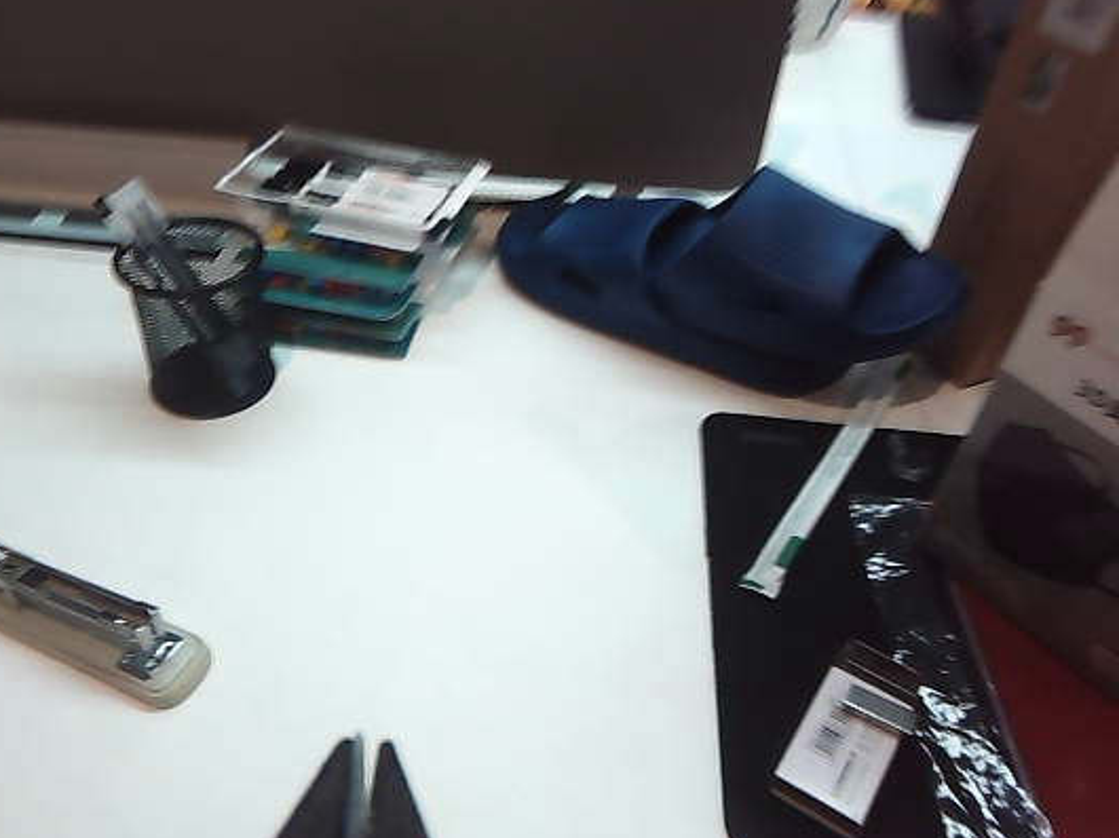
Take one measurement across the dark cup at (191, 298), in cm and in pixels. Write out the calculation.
Real size: about 12.6 cm
Endpoints: (185, 219), (202, 417)
Apparent size = sqrt((202 - 185)^2 + (417 - 219)^2) = 199 px
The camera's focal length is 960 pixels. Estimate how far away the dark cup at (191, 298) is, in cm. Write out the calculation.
Depth = focal length * real size / apparent size = 960 * 12.6 / 199 = 60.8 cm
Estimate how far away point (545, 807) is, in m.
0.418
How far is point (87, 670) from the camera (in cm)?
46.9
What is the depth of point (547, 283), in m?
0.699
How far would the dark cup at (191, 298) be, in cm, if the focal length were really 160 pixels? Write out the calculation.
Depth = focal length * real size / apparent size = 160 * 12.6 / 199 = 10.1 cm
